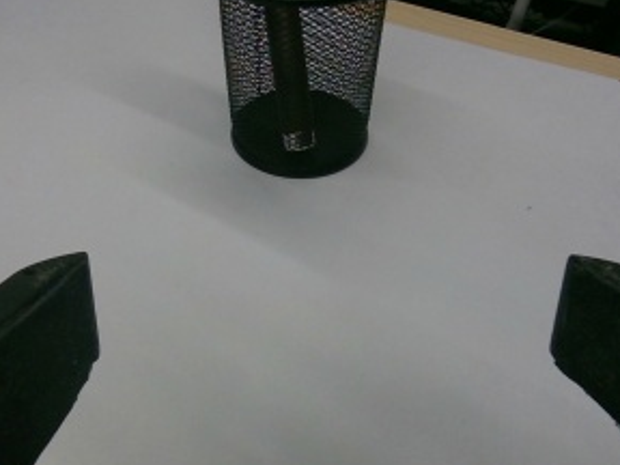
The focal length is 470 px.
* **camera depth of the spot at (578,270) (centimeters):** 8
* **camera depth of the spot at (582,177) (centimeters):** 28
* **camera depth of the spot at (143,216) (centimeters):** 24
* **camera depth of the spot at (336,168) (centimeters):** 27
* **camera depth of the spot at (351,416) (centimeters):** 18
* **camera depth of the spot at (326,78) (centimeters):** 22
